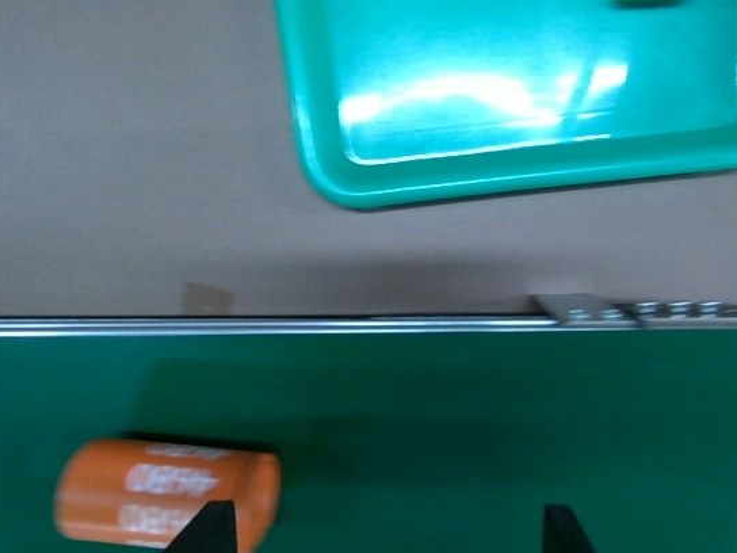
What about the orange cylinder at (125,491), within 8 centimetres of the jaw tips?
No.
